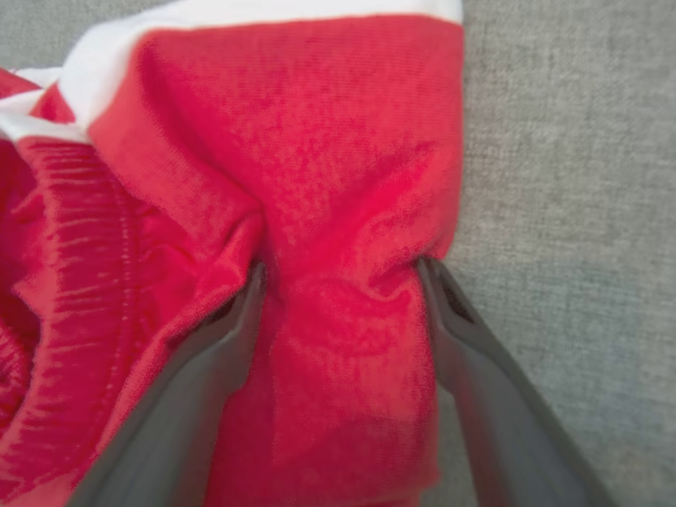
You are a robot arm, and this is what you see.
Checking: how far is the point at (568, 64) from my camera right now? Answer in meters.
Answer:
0.093 m.
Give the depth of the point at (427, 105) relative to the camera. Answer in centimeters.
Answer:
9.2 cm.
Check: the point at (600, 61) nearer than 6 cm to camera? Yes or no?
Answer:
No.
